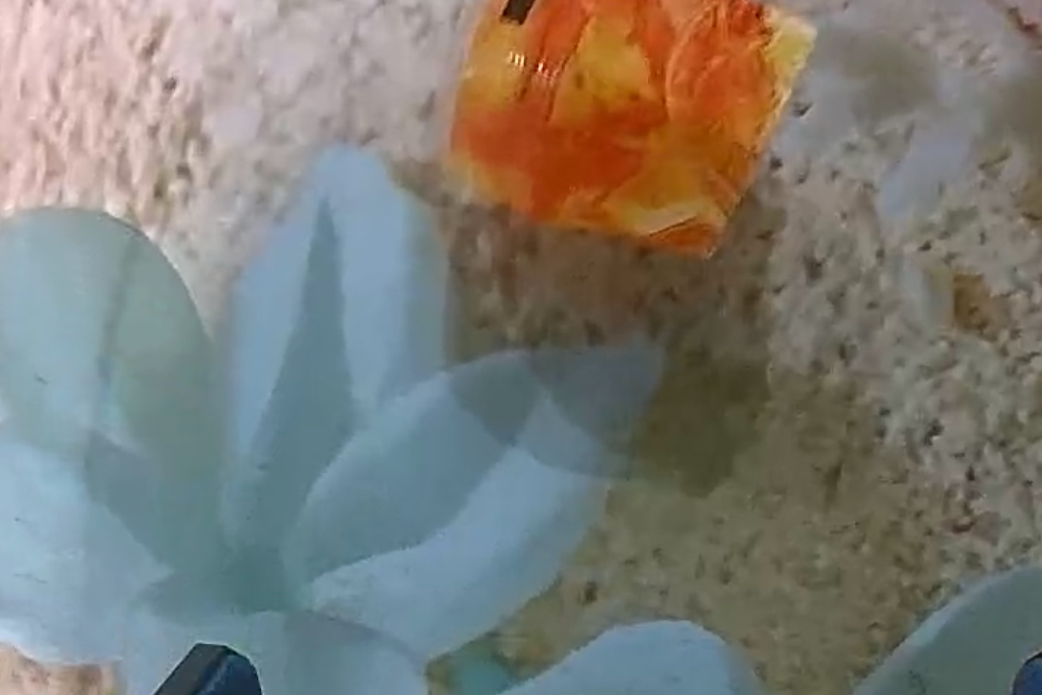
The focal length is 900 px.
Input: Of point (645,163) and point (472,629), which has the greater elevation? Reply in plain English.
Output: It's point (645,163).
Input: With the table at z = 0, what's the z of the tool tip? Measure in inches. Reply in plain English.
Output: The tips are 2.3 inches up.
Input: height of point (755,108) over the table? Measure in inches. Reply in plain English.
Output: Its height is 2.3 inches.
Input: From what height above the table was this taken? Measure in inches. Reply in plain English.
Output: The camera is at 7.6 inches.
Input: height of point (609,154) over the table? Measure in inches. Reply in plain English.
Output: It's 2.0 inches up.
